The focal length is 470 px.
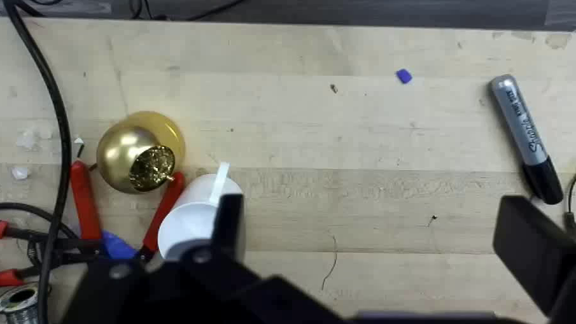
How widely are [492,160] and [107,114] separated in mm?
378

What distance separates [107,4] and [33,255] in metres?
0.95

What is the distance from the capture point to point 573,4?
1.30 m

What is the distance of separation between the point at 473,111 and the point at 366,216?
14.7 centimetres

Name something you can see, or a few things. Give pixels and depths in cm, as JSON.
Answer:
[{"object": "mug", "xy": [193, 219], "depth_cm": 39.2}]

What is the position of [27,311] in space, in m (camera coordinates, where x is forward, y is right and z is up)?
(0.456, -0.256, -0.147)

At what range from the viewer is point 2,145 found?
1.479 feet

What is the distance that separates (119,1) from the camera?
4.064ft

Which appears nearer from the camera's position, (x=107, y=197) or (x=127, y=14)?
(x=107, y=197)

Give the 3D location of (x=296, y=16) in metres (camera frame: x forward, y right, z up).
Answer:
(1.275, 0.024, 0.396)

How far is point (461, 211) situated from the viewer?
48.1 centimetres

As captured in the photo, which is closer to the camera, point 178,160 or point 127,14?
point 178,160

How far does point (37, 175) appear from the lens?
46.1cm

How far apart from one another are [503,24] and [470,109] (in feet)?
3.33

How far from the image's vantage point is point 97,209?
0.47 meters

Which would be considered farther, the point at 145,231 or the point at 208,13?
the point at 208,13

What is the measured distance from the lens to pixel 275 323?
0.09 meters

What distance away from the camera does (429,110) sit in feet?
1.47
